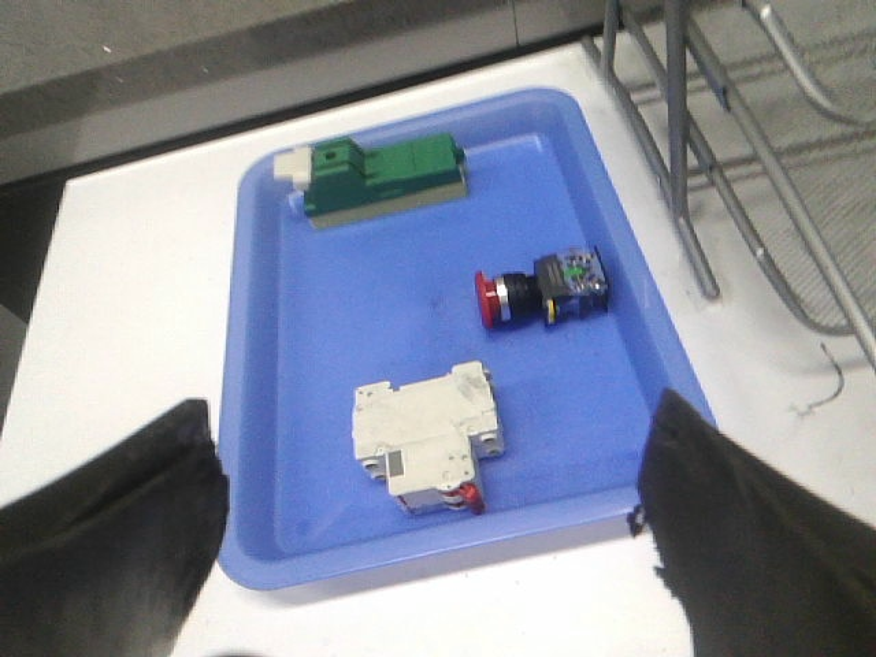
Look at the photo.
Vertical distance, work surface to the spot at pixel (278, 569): 3.0 cm
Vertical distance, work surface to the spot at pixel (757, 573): 26.3 cm
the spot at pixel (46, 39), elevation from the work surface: 9.2 cm
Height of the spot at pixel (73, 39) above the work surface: 9.2 cm
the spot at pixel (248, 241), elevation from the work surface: 2.8 cm
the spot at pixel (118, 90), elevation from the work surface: 6.6 cm
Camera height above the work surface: 35.1 cm
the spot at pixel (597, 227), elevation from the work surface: 1.9 cm
